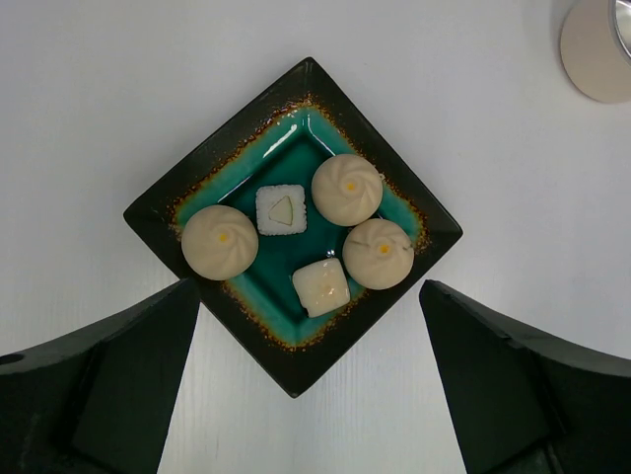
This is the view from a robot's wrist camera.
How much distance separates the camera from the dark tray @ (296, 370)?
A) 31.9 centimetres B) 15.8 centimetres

A

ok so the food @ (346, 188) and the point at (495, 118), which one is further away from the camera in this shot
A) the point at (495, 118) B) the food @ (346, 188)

A

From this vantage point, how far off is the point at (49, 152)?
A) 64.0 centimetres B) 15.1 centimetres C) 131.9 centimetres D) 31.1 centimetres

D

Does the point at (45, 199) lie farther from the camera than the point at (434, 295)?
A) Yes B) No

A

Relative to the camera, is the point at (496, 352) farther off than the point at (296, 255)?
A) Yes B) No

B

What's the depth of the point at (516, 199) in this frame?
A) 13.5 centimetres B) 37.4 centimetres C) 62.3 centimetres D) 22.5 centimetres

B

